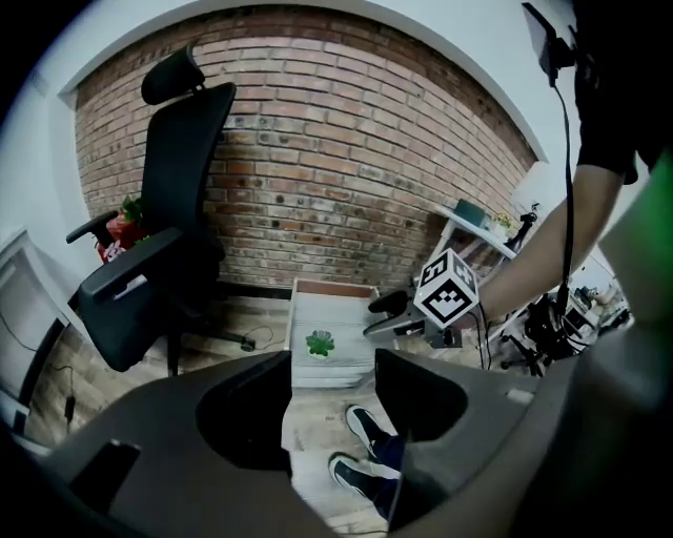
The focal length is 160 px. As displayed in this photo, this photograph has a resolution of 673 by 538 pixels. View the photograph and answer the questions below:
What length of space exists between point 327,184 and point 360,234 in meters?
0.294

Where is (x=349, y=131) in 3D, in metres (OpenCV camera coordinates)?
(0.052, -0.541, 0.501)

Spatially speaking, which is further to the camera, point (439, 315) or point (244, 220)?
point (244, 220)

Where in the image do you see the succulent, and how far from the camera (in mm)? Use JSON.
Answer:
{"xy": [321, 344], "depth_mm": 388}

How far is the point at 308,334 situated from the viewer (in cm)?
47.6

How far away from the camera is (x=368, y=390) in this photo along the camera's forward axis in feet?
2.176

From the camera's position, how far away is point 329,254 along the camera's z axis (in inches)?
33.20

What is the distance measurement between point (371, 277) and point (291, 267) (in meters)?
0.492

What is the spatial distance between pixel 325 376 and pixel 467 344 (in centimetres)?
120.2

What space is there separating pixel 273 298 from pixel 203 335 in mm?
457

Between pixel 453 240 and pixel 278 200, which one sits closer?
pixel 278 200

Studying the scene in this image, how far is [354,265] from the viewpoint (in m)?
0.913

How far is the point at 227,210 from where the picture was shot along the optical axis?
0.614 meters

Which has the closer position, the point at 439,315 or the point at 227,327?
the point at 439,315

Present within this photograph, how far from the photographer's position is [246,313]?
0.839 metres

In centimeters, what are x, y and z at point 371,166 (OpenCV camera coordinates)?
(14.9, -44.2, 59.4)

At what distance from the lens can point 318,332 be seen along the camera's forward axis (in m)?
0.409

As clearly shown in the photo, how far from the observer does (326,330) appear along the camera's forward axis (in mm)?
502
